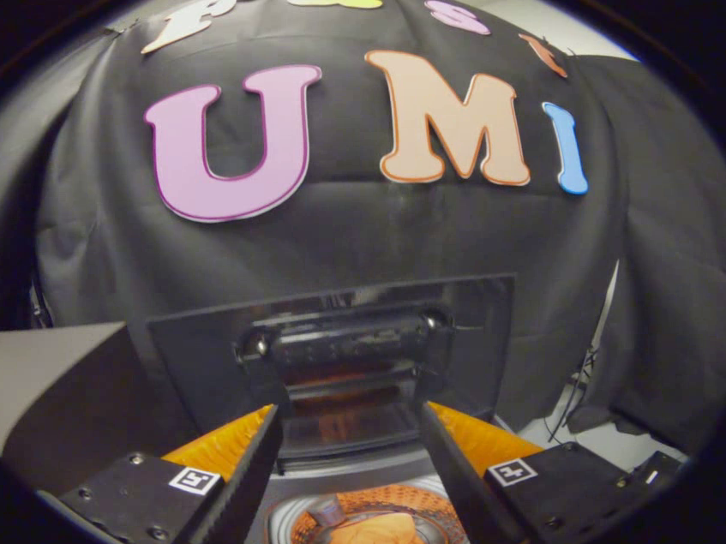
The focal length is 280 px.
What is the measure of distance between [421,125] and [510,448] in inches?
19.66

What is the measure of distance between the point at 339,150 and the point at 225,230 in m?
0.223

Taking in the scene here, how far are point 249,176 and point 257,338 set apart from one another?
0.940 feet

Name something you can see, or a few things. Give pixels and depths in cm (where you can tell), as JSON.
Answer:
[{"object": "dark glossy rectangular lid", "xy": [347, 345], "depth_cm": 22.8}, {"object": "grey slab-like box", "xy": [28, 380]}, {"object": "small top-loading washing machine", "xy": [347, 469], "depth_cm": 23.4}]

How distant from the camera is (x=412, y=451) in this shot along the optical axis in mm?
259

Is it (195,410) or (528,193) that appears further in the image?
(528,193)

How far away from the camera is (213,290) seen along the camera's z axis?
39.9 cm

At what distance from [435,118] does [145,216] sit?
0.513m

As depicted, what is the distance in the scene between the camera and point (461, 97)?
1.370 feet

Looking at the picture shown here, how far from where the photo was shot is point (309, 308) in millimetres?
215

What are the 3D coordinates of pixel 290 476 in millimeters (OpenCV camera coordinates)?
(-78, 253, 219)

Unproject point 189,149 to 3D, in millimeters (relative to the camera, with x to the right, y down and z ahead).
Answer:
(-256, -220, 325)

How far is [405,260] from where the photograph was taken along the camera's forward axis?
18.59 inches

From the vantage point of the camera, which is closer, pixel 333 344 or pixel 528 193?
pixel 333 344

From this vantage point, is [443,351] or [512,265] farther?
[512,265]

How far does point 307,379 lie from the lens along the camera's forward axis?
22.9 centimetres

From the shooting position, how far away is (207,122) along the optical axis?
330 millimetres

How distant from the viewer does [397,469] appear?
242mm
